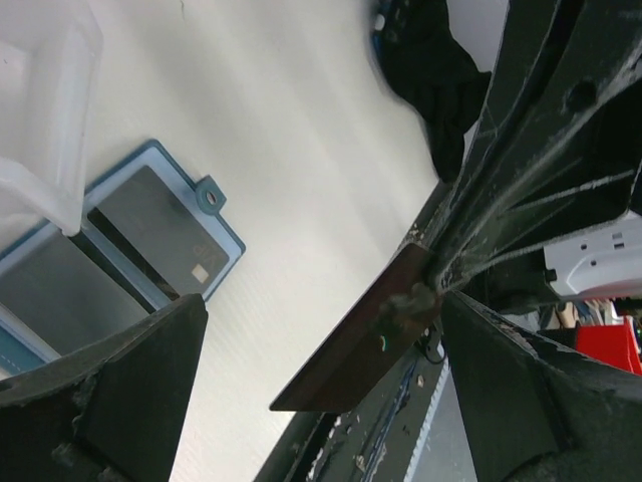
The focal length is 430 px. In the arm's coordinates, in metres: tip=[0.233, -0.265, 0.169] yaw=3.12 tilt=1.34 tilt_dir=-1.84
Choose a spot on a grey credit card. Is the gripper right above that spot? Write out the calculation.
Grey credit card: at (141, 218)
Going straight down, the gripper lands at: (122, 340)
Gap right in the image ≈ -0.006 m (as if seen from straight overhead; perspective puts the point's pixel right of the landing spot)
Gap up in the image ≈ 0.072 m
Image right, in the arm's axes = (cos(yaw), sin(yaw)) = (cos(3.12), sin(3.12)) = (-1.000, 0.022)
Image up, in the arm's axes = (-sin(yaw), cos(yaw)) = (-0.022, -1.000)
Move = gap right * image right + gap up * image up = -0.006 * (-1.000, 0.022) + 0.072 * (-0.022, -1.000) = (0.004, -0.072) m
Goal = tip + move = (0.233, -0.265) + (0.004, -0.072) = (0.237, -0.337) m
Length of the move = sqrt(0.004^2 + (-0.072)^2) = 0.072 m
Lined up (within 0.02 m)? 0.072 >= 0.02, so no
